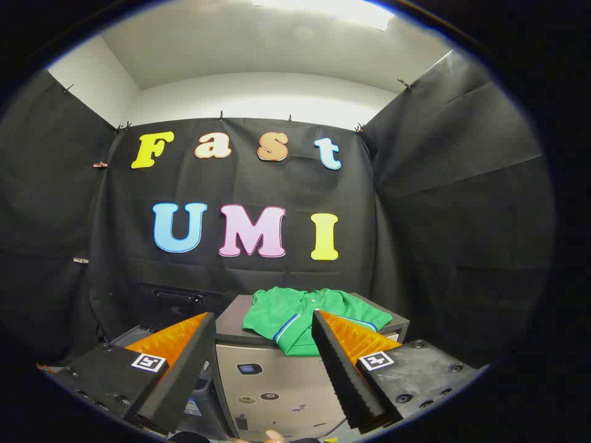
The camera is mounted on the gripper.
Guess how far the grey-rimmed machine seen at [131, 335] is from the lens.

41.1 cm

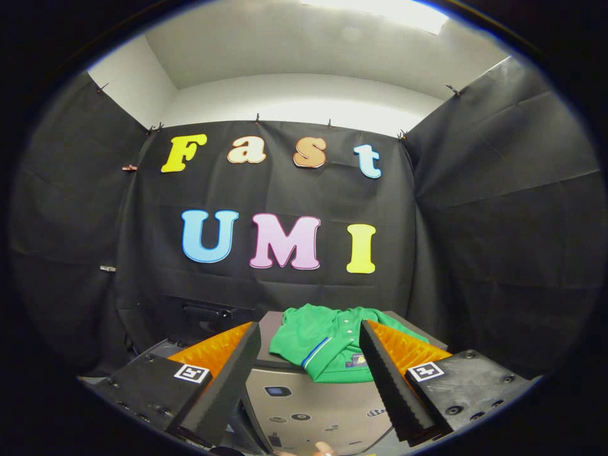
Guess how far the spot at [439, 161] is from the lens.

89.5 cm

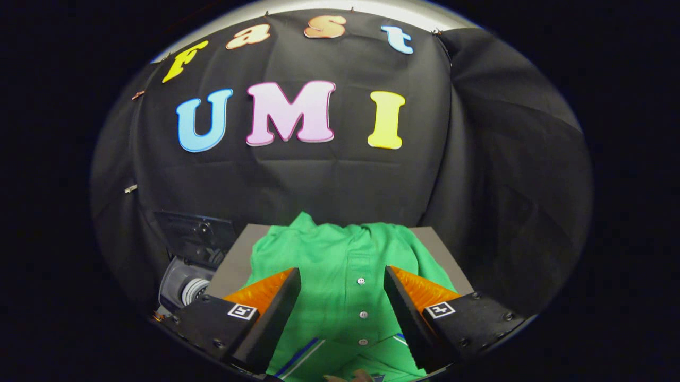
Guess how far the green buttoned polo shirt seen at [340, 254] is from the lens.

23.3 cm

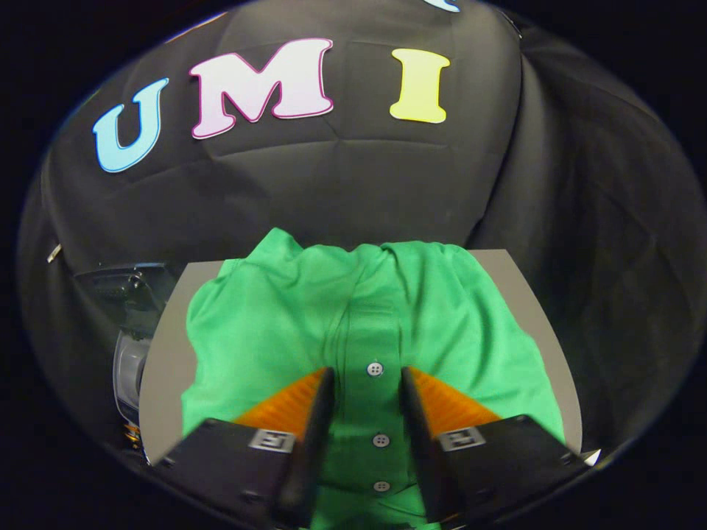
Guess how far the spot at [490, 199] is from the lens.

67.0 cm

